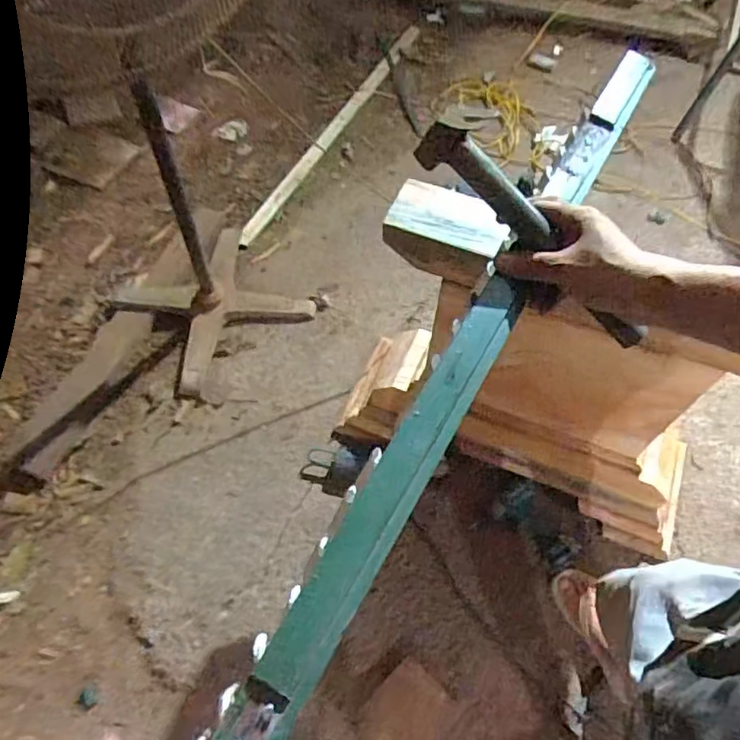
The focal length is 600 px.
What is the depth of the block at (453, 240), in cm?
96.2
